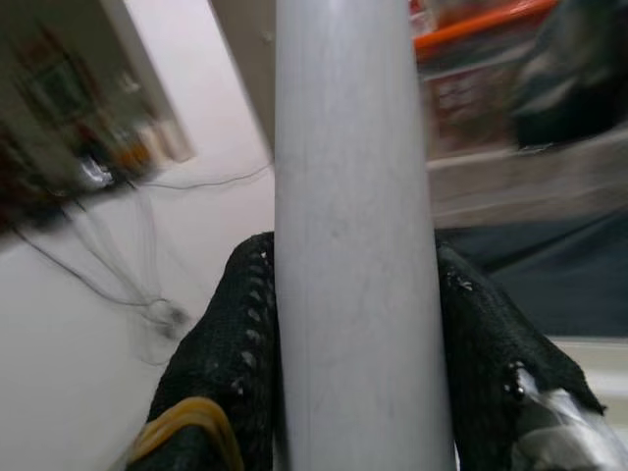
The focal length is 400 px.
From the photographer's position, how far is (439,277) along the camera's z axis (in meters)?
0.077

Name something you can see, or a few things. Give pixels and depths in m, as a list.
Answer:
- tube (352, 245): 0.068 m

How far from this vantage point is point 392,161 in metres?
0.071

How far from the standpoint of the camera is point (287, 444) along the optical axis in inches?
2.66

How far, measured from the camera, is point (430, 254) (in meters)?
0.073

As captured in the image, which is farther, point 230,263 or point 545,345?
point 230,263

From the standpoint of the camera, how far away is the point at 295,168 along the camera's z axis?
0.074 meters

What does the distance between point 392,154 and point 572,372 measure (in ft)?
0.143

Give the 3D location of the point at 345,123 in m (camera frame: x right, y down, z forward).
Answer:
(0.006, -0.019, 0.071)

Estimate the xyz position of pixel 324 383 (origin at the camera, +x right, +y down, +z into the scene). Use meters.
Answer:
(0.002, 0.025, 0.066)

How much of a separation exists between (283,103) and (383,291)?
0.135 feet

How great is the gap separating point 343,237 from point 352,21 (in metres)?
0.040

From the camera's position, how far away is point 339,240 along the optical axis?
69 mm

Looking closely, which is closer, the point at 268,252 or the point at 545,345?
the point at 545,345

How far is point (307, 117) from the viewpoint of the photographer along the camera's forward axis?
7.3 centimetres

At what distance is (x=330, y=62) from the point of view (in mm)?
72
